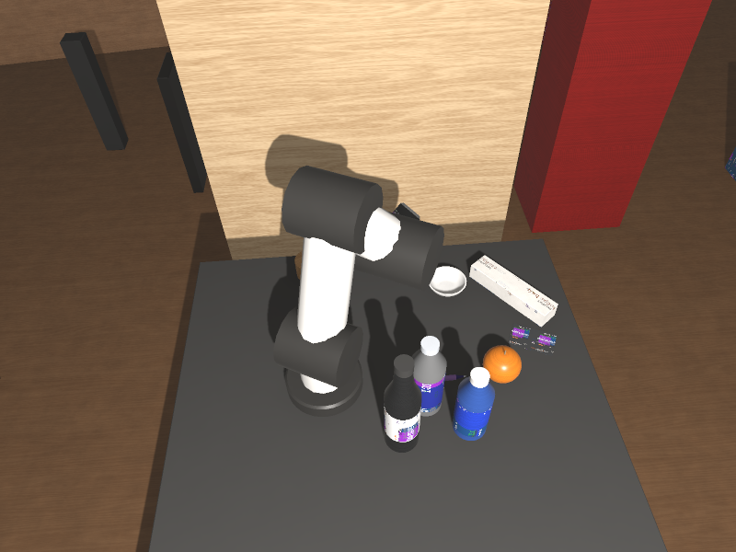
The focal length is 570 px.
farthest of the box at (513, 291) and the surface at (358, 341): box at (513, 291)
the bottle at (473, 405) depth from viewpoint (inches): 35.5
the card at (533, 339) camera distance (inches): 44.2
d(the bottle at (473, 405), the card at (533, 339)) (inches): 11.2
